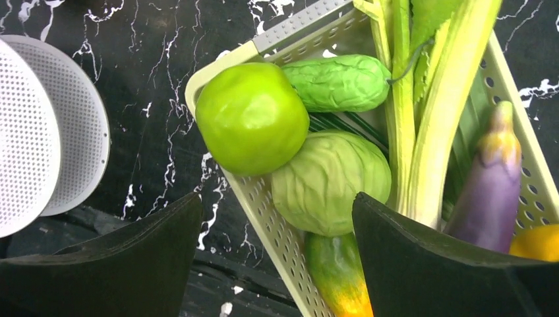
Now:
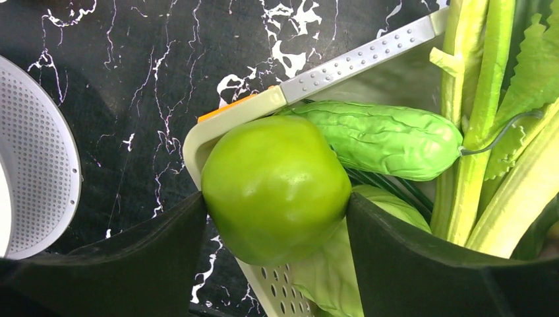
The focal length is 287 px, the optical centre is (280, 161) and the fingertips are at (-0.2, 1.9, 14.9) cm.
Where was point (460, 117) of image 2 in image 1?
[390, 57]
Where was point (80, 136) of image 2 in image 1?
[109, 107]
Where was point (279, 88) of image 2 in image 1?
[252, 42]
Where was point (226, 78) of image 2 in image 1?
[222, 54]
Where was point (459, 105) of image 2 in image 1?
[386, 47]
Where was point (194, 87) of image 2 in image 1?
[197, 62]
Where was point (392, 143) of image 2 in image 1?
[335, 80]
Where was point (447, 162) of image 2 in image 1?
[377, 89]
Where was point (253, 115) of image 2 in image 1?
[233, 63]
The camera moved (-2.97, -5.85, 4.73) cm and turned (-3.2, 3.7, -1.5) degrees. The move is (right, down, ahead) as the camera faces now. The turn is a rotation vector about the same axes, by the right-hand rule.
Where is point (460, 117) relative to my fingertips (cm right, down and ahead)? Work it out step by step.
In image 1: (390, 57)
Lens distortion: small
With the camera's turn undone = (390, 57) rotated by (3.2, -3.7, 1.5) degrees = (374, 44)
Parallax in x = 374 - 460 = -86 px
Pixels from centre = 374 - 280 = 94 px
Depth = (focal length * move right - pixels from centre * move ahead) / parallax = (287 * (-2.97) - 94 * 4.73) / (-86) = (-852.39 - 444.62) / (-86) = -1297.01 / (-86) = 15.1 cm
Right of the camera = (x - centre x) * depth / focal length = (460 - 280) * 15.1 / 287 = 9.5 cm
Down from the camera = (y - centre y) * depth / focal length = (117 - 161) * 15.1 / 287 = -2.3 cm
From the fingertips = (right, down, depth) - fingertips = (9.5, -2.3, 15.1) - (-0.2, 1.9, 14.9) = (9.7, -4.2, 0.2) cm
Between the fingers? no
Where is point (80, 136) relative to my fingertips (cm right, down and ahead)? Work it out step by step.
In image 1: (109, 107)
Lens distortion: small
With the camera's turn undone = (109, 107) rotated by (3.2, -3.7, 1.5) degrees = (82, 83)
Parallax in y = 83 - 136 = -53 px
Pixels from centre = 83 - 161 = -78 px
Depth = (focal length * move down - pixels from centre * move ahead) / parallax = (287 * (-5.85) - (-78) * 4.73) / (-53) = (-1678.95 - (-368.94)) / (-53) = -1310.01 / (-53) = 24.7 cm
Right of the camera: about -17.5 cm
Down from the camera: about -2.2 cm
From the fingertips = (right, down, depth) - fingertips = (-17.5, -2.2, 24.7) - (-0.2, 1.9, 14.9) = (-17.3, -4.1, 9.8) cm
Between the fingers? no
